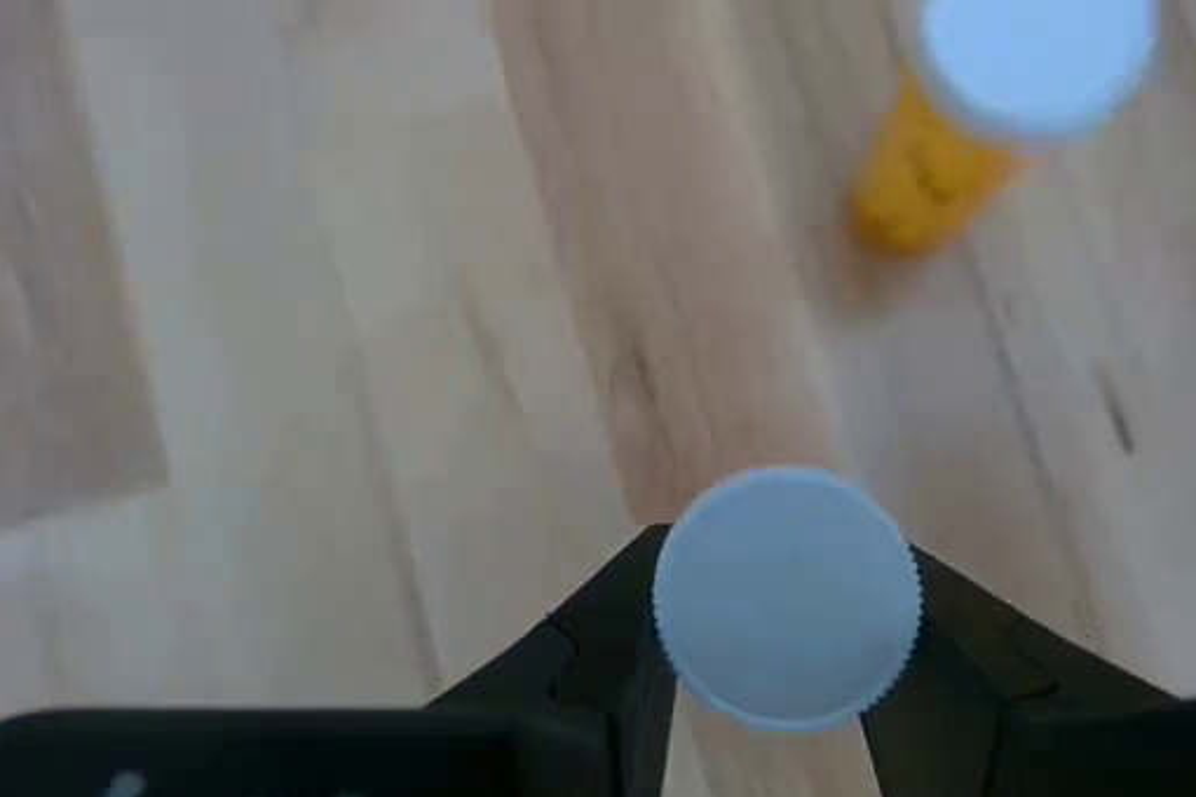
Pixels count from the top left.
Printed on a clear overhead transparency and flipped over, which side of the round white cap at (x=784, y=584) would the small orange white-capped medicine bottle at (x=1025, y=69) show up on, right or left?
left
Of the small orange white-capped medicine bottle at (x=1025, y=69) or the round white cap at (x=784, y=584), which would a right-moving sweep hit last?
the small orange white-capped medicine bottle
